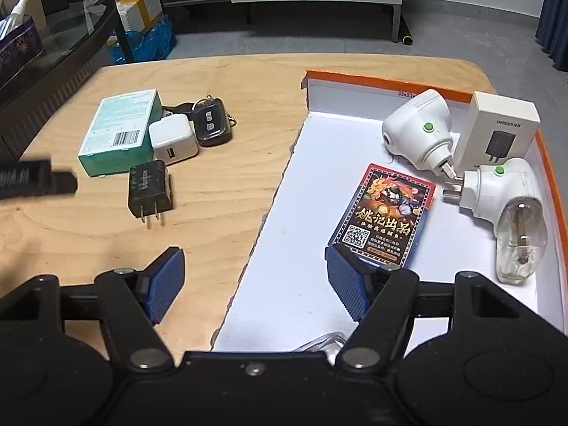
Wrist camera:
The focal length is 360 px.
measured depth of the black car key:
0.360 meters
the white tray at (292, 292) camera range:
0.236 meters
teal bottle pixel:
no teal bottle in this image
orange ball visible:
no
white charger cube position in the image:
(174, 138)
